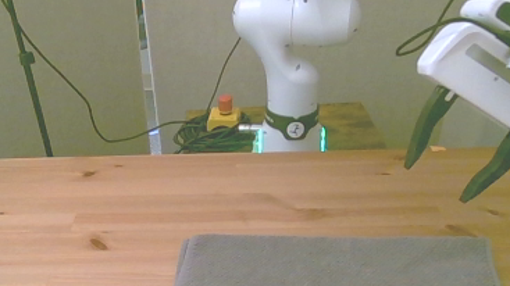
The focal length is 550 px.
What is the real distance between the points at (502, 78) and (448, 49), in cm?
7.5
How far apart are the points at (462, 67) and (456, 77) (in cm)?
1.2
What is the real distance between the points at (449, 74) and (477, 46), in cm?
4.1
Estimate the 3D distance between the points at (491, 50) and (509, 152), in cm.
12.4
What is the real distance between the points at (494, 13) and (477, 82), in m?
0.07
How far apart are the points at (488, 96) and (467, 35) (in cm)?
7.5
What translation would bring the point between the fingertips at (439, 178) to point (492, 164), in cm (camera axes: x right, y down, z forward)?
5.7, -1.6, -1.3
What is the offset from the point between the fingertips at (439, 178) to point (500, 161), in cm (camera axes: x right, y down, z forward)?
6.6, -1.9, -1.5
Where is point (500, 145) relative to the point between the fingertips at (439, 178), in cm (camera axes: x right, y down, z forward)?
6.9, -4.0, -1.0
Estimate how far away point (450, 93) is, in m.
0.62
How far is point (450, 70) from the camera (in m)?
0.61
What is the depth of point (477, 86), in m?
0.62
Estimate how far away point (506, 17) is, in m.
0.58
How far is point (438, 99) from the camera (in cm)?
63.2
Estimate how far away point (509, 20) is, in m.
0.58
